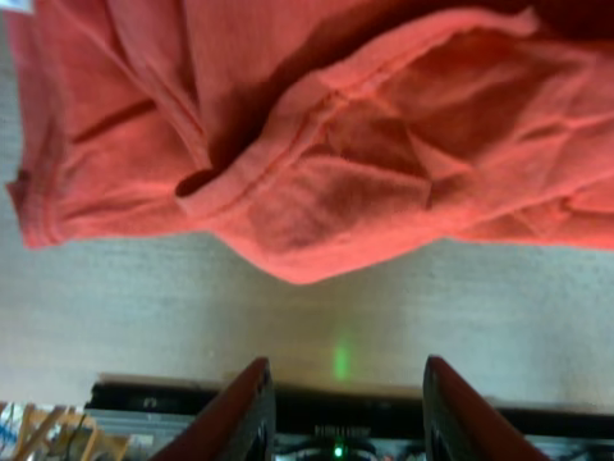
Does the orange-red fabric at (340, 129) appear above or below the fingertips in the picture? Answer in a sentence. In the picture, the orange-red fabric at (340, 129) is above the fingertips.
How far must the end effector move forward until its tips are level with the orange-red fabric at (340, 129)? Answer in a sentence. Along the gripper's pointing direction, the orange-red fabric at (340, 129) lies ahead of the fingertips by 4.8 centimetres.
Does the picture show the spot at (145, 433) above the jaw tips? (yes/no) No.
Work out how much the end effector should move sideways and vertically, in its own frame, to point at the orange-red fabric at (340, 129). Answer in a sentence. The in-plane displacement from the gripper axis to the orange-red fabric at (340, 129) amounts to 0.2 centimetres left and 4.6 centimetres up.
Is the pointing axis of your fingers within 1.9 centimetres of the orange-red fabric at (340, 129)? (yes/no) no
